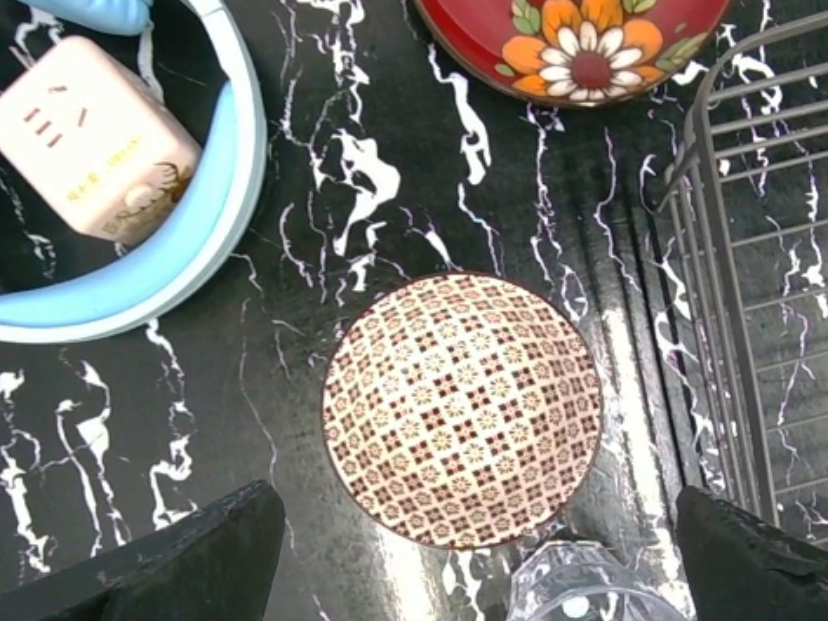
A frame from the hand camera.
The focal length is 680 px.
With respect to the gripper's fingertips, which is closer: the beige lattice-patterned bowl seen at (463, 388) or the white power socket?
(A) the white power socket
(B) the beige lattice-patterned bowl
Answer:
(B)
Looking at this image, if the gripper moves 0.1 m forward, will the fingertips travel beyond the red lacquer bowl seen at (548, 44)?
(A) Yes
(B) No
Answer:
(B)
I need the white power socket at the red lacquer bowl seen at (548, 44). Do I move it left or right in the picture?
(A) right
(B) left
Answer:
(A)
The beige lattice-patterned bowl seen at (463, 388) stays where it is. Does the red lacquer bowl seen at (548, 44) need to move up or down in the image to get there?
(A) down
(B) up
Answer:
(A)
